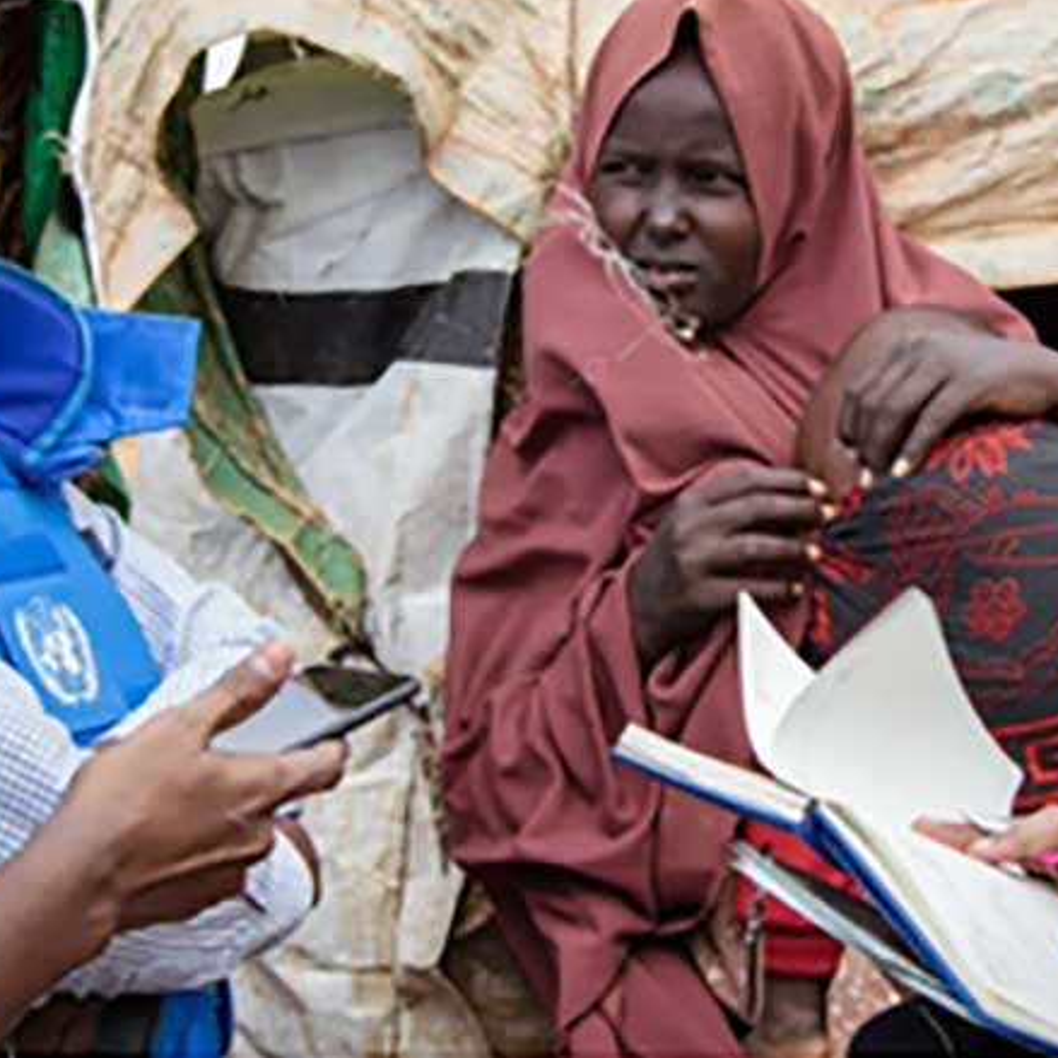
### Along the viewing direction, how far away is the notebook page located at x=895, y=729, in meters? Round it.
1.54 m

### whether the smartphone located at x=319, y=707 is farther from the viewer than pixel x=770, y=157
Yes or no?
no

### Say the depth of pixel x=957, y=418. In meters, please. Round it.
2.09 m

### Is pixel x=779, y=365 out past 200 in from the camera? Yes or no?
no

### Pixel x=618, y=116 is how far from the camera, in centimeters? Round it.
246 cm

